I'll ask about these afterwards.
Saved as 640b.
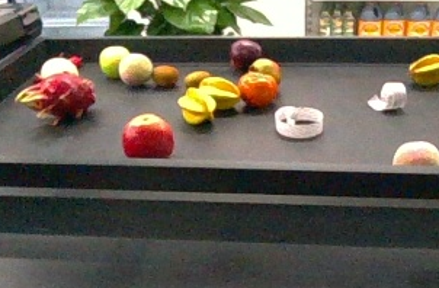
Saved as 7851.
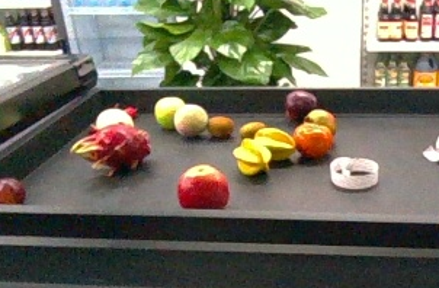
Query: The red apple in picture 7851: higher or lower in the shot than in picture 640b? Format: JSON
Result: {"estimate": "lower"}
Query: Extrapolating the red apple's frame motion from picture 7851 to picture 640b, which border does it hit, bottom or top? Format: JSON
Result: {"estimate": "top"}
